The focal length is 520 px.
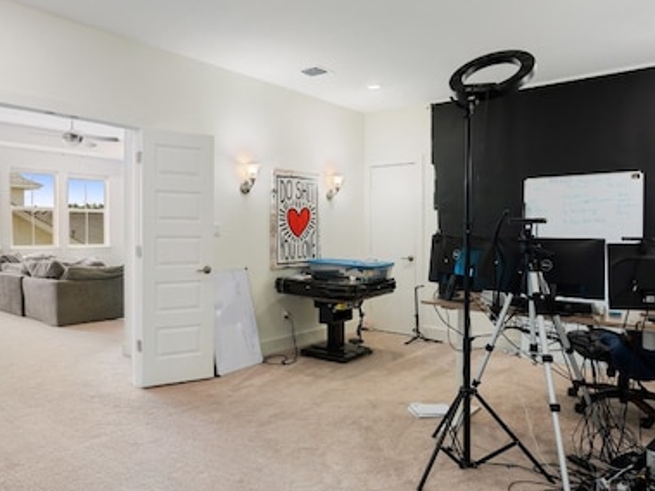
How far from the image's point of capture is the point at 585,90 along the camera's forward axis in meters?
5.24

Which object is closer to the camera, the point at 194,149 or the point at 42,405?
the point at 42,405

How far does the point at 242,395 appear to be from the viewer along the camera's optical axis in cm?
404

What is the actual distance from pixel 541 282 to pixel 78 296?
19.1 ft

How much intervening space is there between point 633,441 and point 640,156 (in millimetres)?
2722

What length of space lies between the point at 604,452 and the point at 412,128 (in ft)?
13.6

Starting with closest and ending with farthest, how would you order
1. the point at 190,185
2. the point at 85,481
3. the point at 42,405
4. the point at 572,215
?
1. the point at 85,481
2. the point at 42,405
3. the point at 190,185
4. the point at 572,215

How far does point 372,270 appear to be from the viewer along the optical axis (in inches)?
210

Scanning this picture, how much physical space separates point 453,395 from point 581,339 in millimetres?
991

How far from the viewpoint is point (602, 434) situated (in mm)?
3375

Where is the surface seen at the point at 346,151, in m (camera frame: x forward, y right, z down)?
(6.41, 0.21, -1.16)

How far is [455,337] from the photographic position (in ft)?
19.7

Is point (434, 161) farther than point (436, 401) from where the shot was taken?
Yes

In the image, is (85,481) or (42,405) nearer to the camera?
(85,481)

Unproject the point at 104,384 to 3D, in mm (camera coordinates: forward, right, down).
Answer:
(4179, -1838, 1140)

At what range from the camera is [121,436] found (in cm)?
318

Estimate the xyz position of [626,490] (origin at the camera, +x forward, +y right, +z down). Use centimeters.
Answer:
(256, 136, 112)

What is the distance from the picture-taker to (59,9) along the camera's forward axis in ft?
11.1

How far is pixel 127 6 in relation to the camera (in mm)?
3384

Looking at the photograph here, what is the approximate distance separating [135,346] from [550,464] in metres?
3.07

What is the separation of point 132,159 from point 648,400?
446 cm

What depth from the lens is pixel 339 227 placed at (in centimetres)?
632

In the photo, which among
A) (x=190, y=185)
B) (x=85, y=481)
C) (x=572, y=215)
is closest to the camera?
(x=85, y=481)
